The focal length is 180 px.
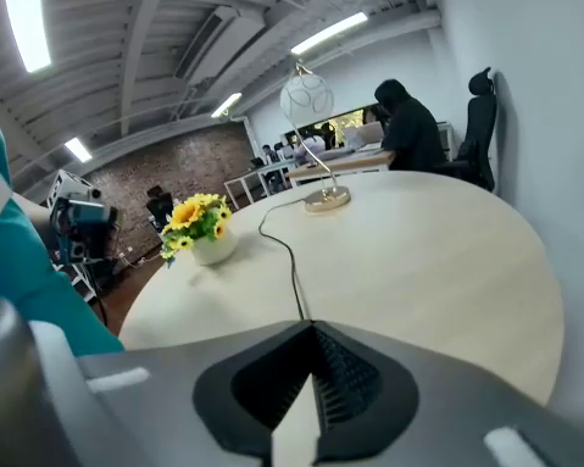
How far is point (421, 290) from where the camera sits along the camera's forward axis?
0.176m

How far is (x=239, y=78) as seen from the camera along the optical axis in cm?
364.7

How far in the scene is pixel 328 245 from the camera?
0.332 metres

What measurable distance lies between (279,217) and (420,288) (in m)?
0.431

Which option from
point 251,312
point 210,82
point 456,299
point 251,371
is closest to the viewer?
point 251,371

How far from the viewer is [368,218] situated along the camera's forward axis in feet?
1.181

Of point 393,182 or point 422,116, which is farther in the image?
point 422,116

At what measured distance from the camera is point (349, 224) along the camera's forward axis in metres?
0.369

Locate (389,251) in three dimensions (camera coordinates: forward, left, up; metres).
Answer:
(0.253, -0.147, -0.029)

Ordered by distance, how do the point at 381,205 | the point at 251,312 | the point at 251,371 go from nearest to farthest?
1. the point at 251,371
2. the point at 251,312
3. the point at 381,205

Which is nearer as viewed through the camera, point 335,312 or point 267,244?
point 335,312

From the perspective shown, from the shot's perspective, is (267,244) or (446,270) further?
(267,244)

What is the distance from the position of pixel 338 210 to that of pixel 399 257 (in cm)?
24.1

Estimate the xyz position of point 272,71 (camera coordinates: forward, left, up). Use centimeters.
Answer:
(359.4, 58.8, 391.4)

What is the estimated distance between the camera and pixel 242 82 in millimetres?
3777

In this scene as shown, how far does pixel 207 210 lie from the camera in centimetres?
39.4

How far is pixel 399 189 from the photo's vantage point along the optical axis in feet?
1.405

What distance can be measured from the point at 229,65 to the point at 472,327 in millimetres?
5021

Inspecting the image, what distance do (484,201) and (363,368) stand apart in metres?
0.406

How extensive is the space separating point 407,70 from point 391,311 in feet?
14.342

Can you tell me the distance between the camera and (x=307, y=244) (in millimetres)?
363

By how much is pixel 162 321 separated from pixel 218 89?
17.643 ft

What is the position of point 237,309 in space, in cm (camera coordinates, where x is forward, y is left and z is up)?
(27.3, 8.6, -11.7)
